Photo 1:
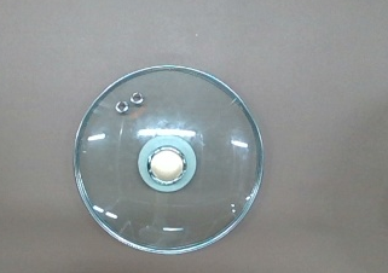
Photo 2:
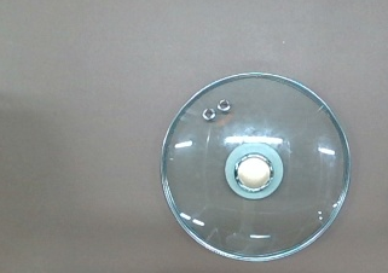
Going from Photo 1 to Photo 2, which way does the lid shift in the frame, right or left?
Right
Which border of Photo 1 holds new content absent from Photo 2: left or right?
Right
